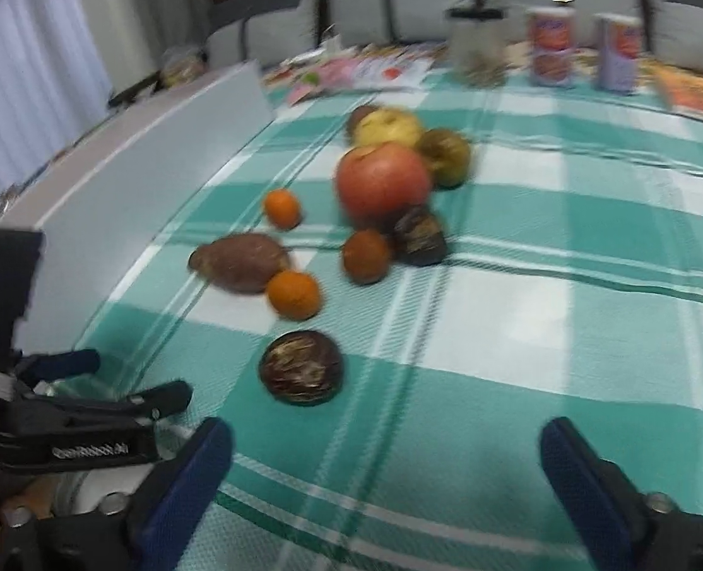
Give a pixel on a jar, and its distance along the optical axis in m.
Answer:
[477, 45], 0.444 m

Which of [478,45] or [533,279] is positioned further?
[478,45]

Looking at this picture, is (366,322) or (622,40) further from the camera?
(622,40)

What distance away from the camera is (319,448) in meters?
0.168

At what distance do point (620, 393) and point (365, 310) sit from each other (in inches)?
5.75

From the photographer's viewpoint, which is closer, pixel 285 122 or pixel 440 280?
pixel 440 280

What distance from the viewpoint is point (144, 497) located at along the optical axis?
0.068 m

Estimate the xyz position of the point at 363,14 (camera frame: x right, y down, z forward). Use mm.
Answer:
(19, -971, 1142)

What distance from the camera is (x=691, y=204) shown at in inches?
8.69

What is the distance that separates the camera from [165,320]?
0.874ft

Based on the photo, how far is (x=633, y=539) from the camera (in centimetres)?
4.8

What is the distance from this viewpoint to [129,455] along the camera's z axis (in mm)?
141

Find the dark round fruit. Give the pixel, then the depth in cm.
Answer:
(301, 365), 18.0 cm

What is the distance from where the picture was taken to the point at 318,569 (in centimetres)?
12.7

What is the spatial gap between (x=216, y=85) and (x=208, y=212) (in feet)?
0.604

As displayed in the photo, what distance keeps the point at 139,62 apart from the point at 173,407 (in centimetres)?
202.7

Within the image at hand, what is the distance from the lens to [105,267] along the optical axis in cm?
31.2

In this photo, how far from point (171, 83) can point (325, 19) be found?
2.284 feet

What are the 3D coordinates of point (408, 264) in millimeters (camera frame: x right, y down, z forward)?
(35, -13, 239)
